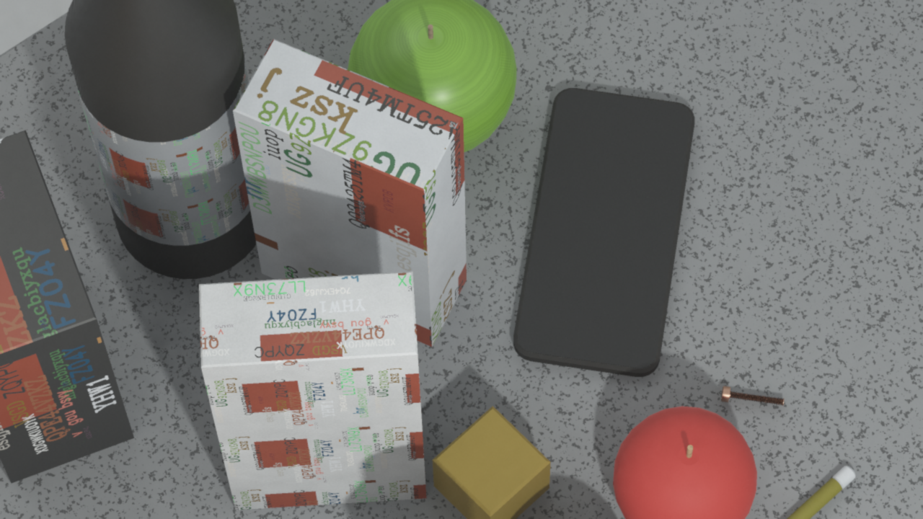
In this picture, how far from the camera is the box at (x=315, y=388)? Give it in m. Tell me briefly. Somewhere near 1.25 meters.
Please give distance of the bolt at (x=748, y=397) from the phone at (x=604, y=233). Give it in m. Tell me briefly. Estimated: 0.11 meters.
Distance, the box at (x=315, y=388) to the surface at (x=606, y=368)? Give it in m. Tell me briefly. They're about 0.20 meters apart.
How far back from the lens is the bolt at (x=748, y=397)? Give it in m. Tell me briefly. Approximately 1.40 meters.
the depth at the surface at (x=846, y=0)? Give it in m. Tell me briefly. The depth is 1.49 meters.
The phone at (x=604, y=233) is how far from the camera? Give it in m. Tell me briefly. 1.43 meters, roughly.
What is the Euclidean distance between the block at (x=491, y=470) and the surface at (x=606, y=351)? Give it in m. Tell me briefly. Close to 0.10 meters.
